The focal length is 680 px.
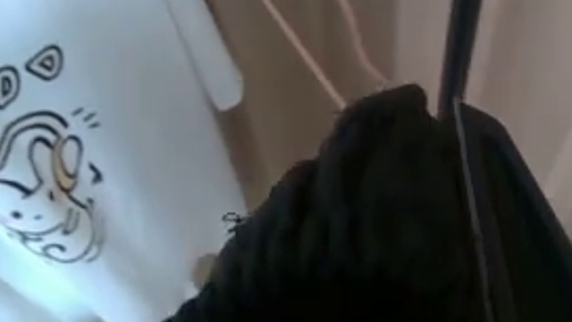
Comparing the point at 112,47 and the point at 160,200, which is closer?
the point at 112,47

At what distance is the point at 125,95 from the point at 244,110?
183mm

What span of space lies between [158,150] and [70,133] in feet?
0.443

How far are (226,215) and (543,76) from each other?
1.532 feet

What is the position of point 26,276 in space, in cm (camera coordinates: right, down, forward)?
(-25.8, 11.7, 73.3)

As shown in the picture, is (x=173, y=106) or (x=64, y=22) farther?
(x=173, y=106)

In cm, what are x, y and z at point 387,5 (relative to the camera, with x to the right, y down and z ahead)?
(10.9, -16.5, 71.5)

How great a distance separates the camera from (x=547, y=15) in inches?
28.26

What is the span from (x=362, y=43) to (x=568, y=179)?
1.455 feet

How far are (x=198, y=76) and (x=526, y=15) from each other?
361 mm

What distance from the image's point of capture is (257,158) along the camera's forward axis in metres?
0.938

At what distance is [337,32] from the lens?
30.47 inches

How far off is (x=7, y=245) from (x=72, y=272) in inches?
3.12

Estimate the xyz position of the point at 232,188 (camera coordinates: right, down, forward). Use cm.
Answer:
(-6.8, 3.6, 94.0)

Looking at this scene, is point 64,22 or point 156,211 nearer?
point 64,22

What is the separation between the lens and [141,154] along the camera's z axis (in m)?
0.786

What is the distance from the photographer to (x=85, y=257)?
75.0cm

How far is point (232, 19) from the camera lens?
2.394ft

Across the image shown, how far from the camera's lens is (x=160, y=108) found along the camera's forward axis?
74.9 centimetres

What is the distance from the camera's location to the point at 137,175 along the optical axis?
80.2 cm

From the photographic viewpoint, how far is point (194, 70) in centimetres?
72.5
